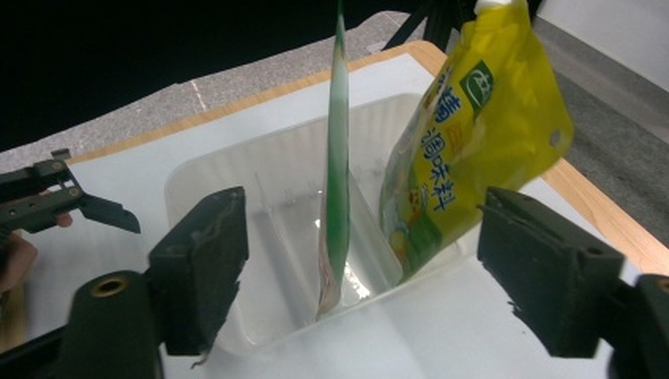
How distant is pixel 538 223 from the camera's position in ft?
0.26

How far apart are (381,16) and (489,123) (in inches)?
69.23

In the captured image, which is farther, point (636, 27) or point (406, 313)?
point (636, 27)

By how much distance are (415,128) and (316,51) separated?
1.42 metres

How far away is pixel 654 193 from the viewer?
112.6 centimetres

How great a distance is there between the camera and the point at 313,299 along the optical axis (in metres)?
0.30

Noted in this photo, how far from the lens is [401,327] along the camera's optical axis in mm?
284

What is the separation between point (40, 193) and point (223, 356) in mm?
179

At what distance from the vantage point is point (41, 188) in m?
0.23

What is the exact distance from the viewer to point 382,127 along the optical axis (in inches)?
12.97

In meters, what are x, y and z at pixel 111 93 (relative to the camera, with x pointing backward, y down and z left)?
(-1.099, -0.311, 0.717)

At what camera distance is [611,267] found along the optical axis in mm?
65

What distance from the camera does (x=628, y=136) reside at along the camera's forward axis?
125.9 cm

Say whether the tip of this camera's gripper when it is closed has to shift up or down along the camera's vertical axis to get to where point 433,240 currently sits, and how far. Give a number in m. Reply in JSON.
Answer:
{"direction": "down", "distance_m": 0.023}

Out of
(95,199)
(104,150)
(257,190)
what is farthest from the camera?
(104,150)

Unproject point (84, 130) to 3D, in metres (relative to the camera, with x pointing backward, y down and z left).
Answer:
(-1.309, -0.231, 0.958)

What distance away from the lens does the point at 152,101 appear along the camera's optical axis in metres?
1.38

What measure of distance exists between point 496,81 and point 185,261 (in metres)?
0.18

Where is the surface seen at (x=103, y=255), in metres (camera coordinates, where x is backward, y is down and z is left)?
(-0.324, 0.062, 0.219)

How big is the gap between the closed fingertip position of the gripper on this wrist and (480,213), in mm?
94

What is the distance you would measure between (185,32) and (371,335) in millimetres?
1116

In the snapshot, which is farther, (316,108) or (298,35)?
(298,35)

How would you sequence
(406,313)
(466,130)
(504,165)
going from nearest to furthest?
(504,165)
(466,130)
(406,313)

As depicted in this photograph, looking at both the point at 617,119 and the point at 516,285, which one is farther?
the point at 617,119

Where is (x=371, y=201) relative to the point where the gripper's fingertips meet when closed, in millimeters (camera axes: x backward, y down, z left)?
(-238, 3, -30)

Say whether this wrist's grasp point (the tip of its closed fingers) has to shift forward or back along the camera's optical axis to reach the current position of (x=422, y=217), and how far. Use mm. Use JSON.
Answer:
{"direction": "forward", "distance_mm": 115}

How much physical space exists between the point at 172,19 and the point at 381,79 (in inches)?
34.02
